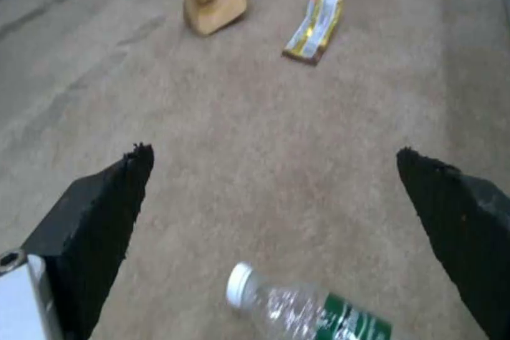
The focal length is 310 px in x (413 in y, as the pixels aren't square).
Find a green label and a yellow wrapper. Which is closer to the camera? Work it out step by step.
Green label: at (348, 329), depth ≈ 24.3 cm
Yellow wrapper: at (308, 42), depth ≈ 63.3 cm
Depths: 24.3 < 63.3
Closer: green label
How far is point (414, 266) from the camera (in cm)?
34.1
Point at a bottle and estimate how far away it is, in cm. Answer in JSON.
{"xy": [302, 319], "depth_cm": 26.4}
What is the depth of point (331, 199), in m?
0.401
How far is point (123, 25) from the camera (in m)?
0.737
